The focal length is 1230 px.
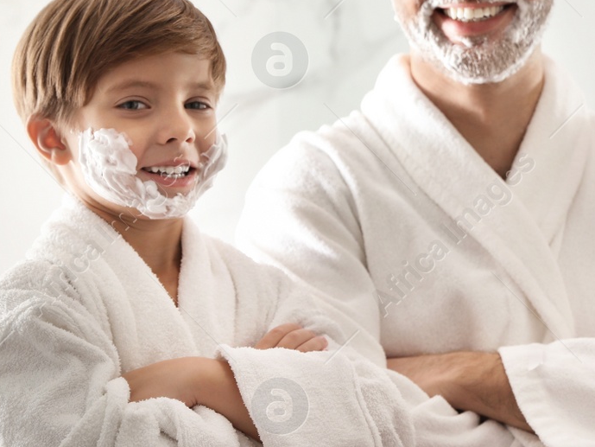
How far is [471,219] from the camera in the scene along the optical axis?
1.41 m

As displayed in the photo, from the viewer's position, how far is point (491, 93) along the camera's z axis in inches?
58.3

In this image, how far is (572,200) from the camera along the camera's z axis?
56.9 inches

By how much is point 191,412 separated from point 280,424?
3.0 inches

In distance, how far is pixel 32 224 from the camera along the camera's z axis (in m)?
1.64

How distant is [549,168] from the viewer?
1458 millimetres

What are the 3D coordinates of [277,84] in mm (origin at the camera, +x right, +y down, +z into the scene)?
(-25, -182, 1633)

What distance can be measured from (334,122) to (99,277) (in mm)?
542

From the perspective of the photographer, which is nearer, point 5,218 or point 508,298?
point 508,298

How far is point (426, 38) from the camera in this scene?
143cm

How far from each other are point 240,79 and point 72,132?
19.6 inches

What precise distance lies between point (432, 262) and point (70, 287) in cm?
45

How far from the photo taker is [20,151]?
1.65m

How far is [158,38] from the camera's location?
3.81 feet

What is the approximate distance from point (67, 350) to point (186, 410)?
11cm

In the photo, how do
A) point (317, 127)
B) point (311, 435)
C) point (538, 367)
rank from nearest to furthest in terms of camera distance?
1. point (311, 435)
2. point (538, 367)
3. point (317, 127)

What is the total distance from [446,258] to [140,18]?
0.45 metres

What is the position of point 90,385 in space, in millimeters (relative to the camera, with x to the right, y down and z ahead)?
(-168, 132, 1034)

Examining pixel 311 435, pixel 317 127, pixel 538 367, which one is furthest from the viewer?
pixel 317 127

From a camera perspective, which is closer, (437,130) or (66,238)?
(66,238)

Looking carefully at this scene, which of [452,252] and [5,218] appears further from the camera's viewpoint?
[5,218]

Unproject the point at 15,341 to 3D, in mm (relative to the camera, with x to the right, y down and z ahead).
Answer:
(-229, 97, 1050)

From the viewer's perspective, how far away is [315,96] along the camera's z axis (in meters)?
1.62
